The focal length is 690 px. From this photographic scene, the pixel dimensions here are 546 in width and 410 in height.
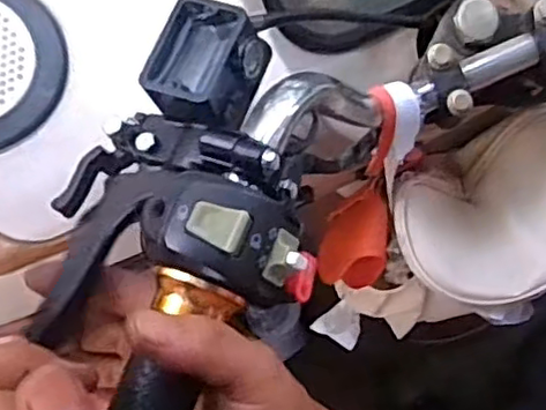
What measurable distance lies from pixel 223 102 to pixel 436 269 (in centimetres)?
25.2

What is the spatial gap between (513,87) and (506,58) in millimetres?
48

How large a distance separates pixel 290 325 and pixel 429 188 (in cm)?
41.4

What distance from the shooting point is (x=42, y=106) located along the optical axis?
1.661 ft

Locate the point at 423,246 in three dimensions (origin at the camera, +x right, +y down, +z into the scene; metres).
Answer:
(0.120, 0.033, 0.540)

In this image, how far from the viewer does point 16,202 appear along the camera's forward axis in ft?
1.61

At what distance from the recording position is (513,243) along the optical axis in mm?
545

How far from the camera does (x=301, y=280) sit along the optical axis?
13.61 inches

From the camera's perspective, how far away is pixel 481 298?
1.719ft

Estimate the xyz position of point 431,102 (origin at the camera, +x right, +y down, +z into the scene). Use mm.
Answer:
(110, -70, 476)

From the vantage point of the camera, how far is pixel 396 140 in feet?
1.61

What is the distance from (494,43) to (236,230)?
0.28 m

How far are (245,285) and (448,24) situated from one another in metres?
0.28

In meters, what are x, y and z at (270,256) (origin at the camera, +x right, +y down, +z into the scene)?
(0.001, 0.024, 0.322)

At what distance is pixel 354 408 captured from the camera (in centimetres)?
105.1

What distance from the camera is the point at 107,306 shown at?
384 mm

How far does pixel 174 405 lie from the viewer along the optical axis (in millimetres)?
318

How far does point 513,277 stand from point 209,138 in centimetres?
29.6
